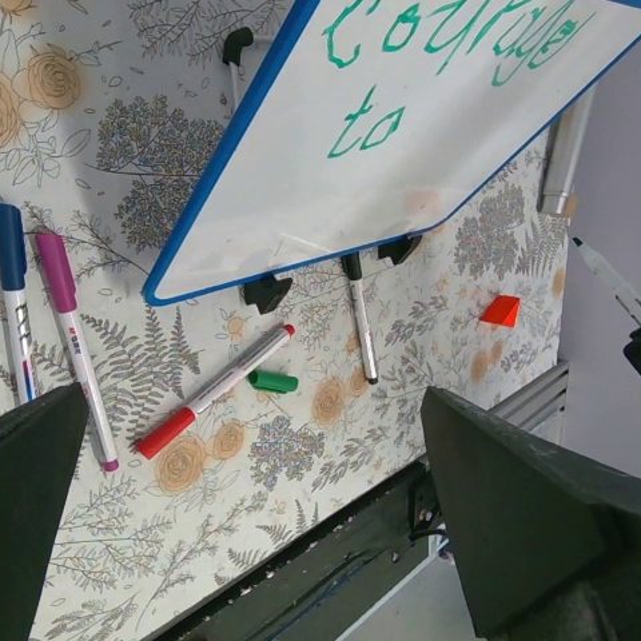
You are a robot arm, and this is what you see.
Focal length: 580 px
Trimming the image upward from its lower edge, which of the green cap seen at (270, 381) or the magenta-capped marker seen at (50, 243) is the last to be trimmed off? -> the magenta-capped marker
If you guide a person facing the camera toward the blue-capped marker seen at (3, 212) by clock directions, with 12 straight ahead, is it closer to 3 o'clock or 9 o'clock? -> 3 o'clock
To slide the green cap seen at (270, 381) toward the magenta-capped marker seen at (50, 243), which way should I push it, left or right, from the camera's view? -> left
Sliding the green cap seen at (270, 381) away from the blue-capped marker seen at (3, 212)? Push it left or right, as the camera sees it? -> right
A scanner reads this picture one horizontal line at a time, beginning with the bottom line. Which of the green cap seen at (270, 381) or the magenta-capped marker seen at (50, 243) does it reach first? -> the green cap
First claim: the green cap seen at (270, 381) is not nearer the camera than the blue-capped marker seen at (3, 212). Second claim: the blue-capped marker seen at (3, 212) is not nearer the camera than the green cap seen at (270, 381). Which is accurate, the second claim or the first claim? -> the first claim
